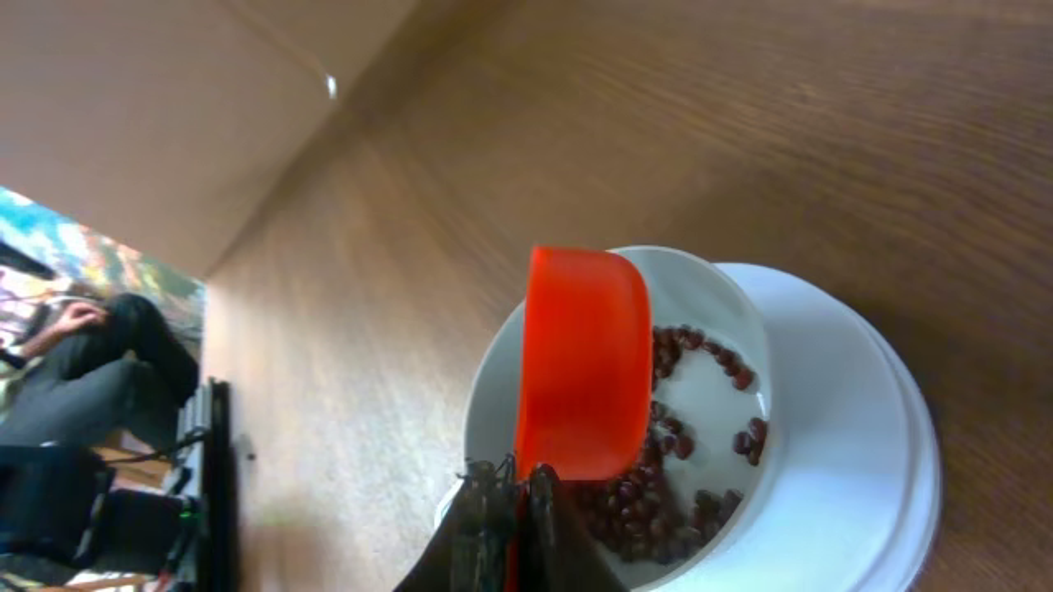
Could you estimate how far the bowl at <696, 296> is from the camera?
Answer:
around 19.7 cm
distance camera the orange scoop at <586, 323>
Answer:
around 11.0 cm
For a two-finger grasp, how wide is the orange scoop at <586, 323>?
Answer:
around 2.7 cm
The orange scoop at <586, 323> — real length?
Answer:
around 5.0 cm
